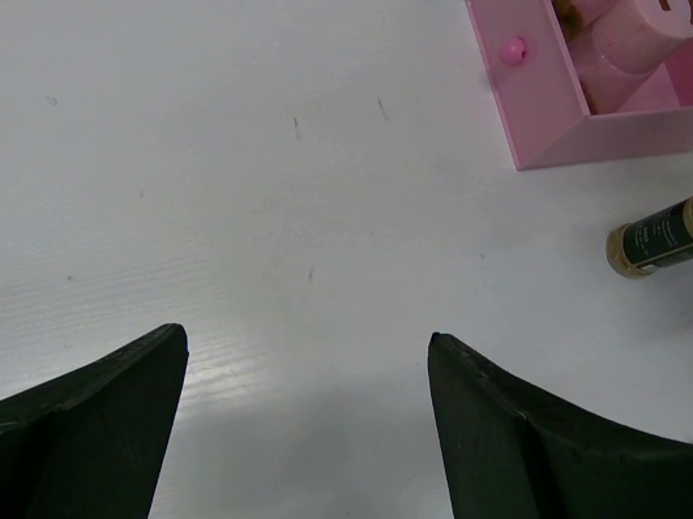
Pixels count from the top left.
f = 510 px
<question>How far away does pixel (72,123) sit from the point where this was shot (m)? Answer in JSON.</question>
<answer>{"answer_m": 0.312}</answer>
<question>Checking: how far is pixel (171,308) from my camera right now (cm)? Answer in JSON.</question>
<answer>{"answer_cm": 29.5}</answer>
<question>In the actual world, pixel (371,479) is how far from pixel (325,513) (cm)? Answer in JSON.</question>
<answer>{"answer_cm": 3.2}</answer>
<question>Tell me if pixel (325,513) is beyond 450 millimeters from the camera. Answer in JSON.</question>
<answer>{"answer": false}</answer>
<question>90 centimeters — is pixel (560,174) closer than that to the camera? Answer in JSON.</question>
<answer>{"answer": true}</answer>
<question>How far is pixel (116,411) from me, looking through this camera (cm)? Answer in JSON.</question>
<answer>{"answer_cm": 9.9}</answer>
